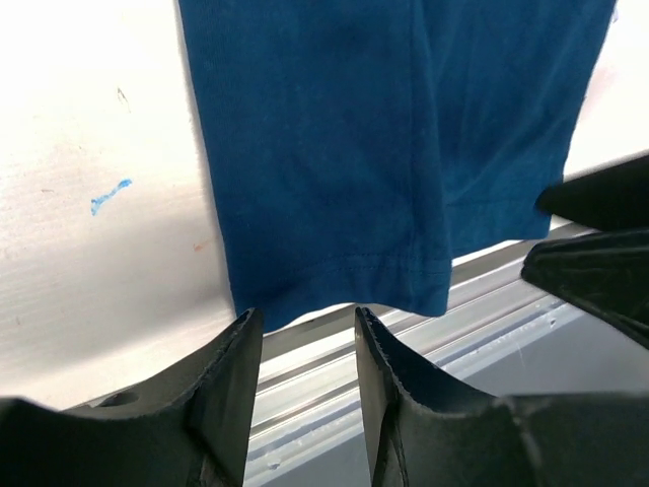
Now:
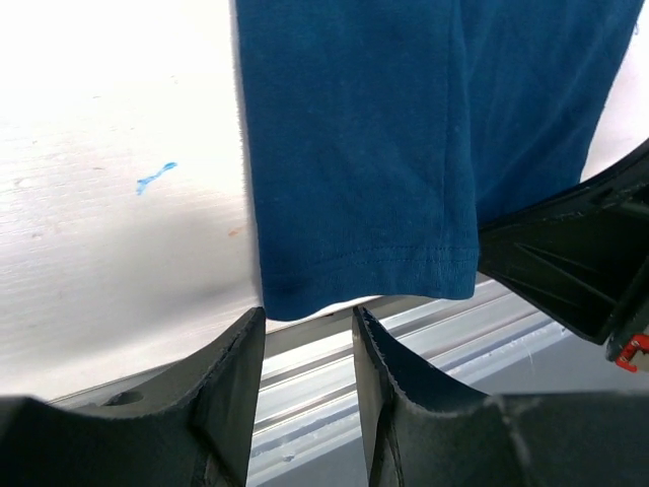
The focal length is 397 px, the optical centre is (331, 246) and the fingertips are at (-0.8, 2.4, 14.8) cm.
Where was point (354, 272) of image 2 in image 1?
[327, 280]
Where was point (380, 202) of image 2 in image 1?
[347, 209]
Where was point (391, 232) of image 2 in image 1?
[361, 239]
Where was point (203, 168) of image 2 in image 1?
[160, 184]
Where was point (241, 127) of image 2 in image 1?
[196, 140]
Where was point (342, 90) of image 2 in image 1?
[298, 97]
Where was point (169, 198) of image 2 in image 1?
[127, 216]
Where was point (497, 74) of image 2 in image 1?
[469, 70]
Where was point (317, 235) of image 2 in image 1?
[285, 246]
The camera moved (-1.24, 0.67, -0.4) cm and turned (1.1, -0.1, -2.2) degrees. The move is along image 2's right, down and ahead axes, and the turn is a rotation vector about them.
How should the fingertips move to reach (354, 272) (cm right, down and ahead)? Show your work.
Same point in image 1: (327, 280)
Lens distortion: small
Without the rotation = (327, 280) rotated by (-1.1, 0.1, 2.2) degrees = (326, 288)
Parallax in x = 326 - 354 = -28 px
Pixels from centre = 326 - 331 = -5 px
Depth = (focal length · move right - pixels from centre · move ahead) / parallax = (397 · (-1.24) - (-5) · (-0.4)) / (-28) = (-492.28 - 2) / (-28) = -494.28 / (-28) = 17.7 cm
Right of the camera = (x - centre x) · depth / focal length = (354 - 331) · 17.7 / 397 = 1.0 cm
Down from the camera = (y - centre y) · depth / focal length = (272 - 246) · 17.7 / 397 = 1.2 cm
Offset = (right, down, depth) - fingertips = (1.0, 1.2, 17.7) - (-0.8, 2.4, 14.8) = (1.8, -1.2, 2.9) cm
Between the fingers? no
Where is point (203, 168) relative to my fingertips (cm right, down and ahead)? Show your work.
Same point in image 1: (160, 184)
Lens distortion: small
Without the rotation = (160, 184) rotated by (-1.1, 0.1, 2.2) degrees = (164, 185)
Parallax in x = 164 - 203 = -39 px
Pixels from centre = 164 - 331 = -167 px
Depth = (focal length · move right - pixels from centre · move ahead) / parallax = (397 · (-1.24) - (-167) · (-0.4)) / (-39) = (-492.28 - 66.8) / (-39) = -559.08 / (-39) = 14.3 cm
Right of the camera = (x - centre x) · depth / focal length = (203 - 331) · 14.3 / 397 = -4.6 cm
Down from the camera = (y - centre y) · depth / focal length = (168 - 246) · 14.3 / 397 = -2.8 cm
Offset = (right, down, depth) - fingertips = (-4.6, -2.8, 14.3) - (-0.8, 2.4, 14.8) = (-3.8, -5.2, -0.5) cm
Between the fingers? no
